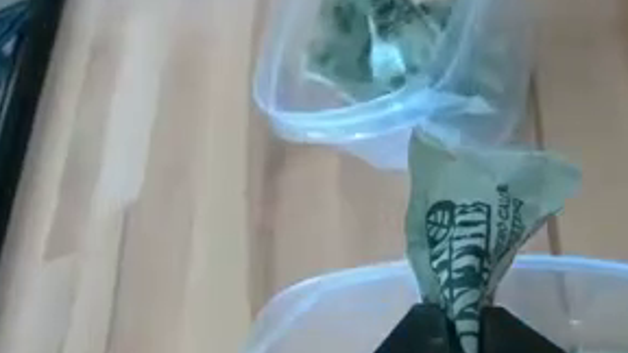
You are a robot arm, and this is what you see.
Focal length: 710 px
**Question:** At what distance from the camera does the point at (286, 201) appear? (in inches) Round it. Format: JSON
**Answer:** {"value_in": 12}

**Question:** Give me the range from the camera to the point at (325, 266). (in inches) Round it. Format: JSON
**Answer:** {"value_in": 11}

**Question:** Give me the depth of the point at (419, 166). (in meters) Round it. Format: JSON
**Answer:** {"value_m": 0.12}

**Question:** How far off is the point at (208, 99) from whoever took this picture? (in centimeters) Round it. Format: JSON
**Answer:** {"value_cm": 38}

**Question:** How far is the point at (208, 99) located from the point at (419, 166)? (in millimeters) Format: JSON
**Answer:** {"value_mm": 268}

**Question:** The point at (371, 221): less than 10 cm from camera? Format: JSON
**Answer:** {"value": false}

